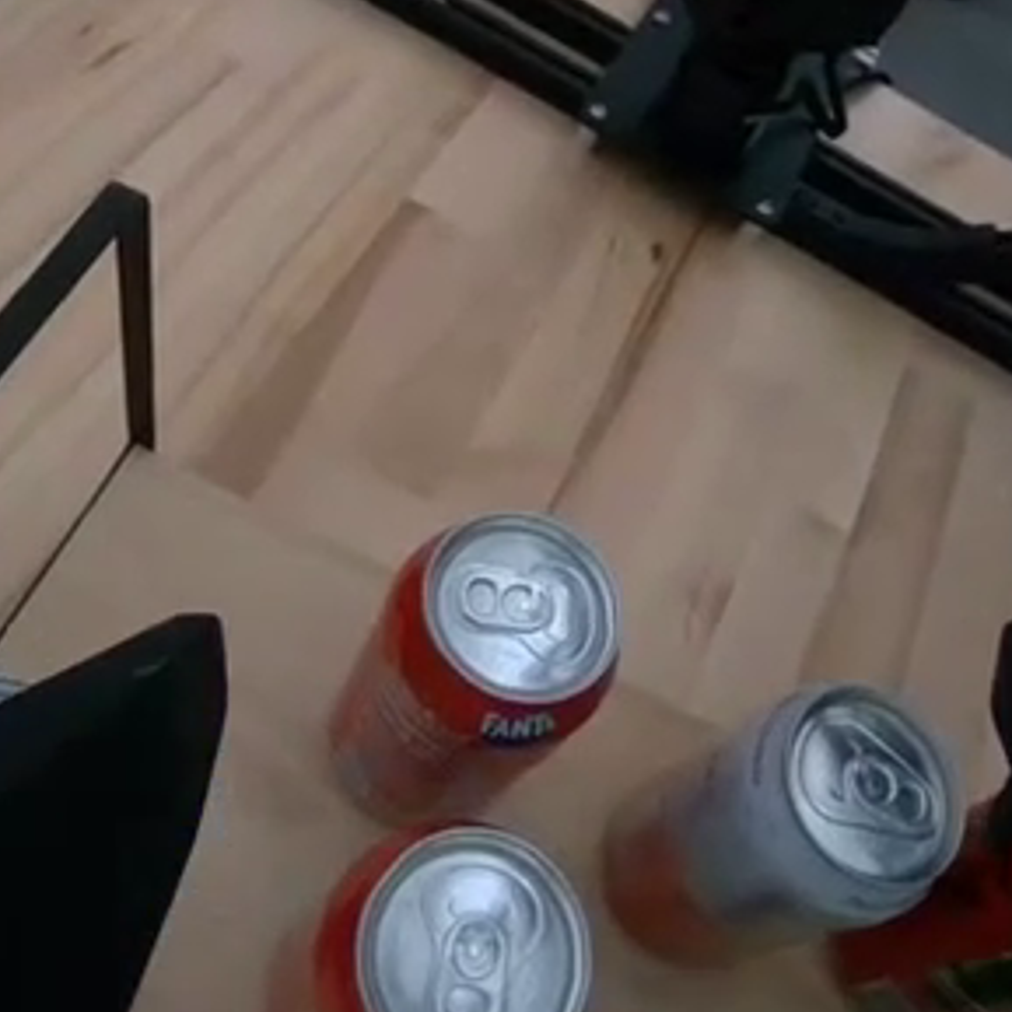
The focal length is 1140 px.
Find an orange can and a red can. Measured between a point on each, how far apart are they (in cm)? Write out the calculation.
Orange can: pixel (428, 978), depth ≈ 24.9 cm
Red can: pixel (477, 684), depth ≈ 28.7 cm
Gap across the image ≈ 5.9 cm
Depth gap = 28.7 − 24.9 = 3.8 cm
Straight-line distance = √(gap across the image² + depth gap²) = √(5.9² + 3.8²) = 7.0 cm
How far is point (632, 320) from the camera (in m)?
0.590
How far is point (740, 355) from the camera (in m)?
0.600
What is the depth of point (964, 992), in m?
0.352
